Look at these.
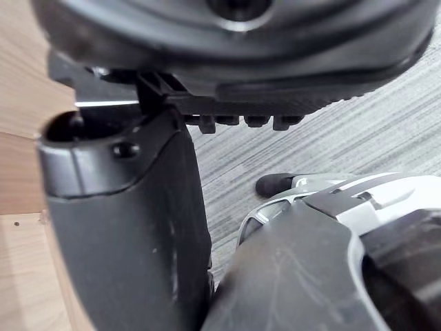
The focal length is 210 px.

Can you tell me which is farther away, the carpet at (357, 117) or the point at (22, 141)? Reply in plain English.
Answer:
My answer is the carpet at (357, 117).
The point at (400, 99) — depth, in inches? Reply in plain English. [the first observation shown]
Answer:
Approximately 19.7 inches.
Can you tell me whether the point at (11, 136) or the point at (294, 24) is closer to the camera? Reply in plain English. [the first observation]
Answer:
That would be the point at (294, 24).
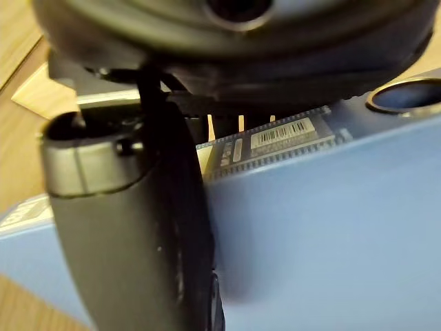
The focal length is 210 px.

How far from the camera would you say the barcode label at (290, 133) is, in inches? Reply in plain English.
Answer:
3.0 inches from the camera.
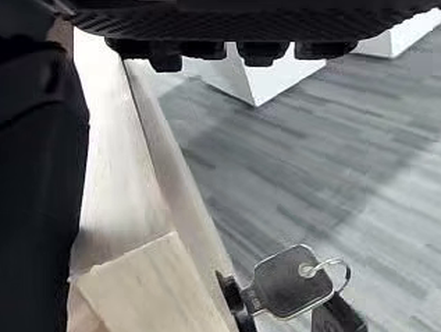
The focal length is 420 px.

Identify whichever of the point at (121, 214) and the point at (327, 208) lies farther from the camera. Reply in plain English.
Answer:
The point at (327, 208) is further.
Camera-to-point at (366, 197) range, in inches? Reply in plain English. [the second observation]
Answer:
The depth is 2.7 inches.
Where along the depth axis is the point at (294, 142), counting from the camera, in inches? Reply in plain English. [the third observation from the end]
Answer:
Roughly 22.1 inches.
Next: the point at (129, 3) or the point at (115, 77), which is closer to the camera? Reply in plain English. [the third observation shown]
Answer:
The point at (129, 3), I think.
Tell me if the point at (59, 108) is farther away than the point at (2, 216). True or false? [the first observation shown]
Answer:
false
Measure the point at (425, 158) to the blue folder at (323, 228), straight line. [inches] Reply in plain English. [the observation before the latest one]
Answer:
About 1.5 inches.
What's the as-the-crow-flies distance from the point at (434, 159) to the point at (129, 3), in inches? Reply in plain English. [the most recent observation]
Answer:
Around 47.9 inches, point to point.
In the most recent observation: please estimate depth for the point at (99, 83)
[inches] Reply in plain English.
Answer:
5.3 inches or so.
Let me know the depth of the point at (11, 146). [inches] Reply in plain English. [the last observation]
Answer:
2.2 inches from the camera.
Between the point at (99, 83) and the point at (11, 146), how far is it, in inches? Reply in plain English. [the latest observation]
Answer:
It comes to 3.2 inches.
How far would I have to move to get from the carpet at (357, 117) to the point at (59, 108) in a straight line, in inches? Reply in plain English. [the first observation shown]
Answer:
Straight line: 26.1 inches.
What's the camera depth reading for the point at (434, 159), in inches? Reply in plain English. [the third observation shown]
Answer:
Roughly 44.7 inches.
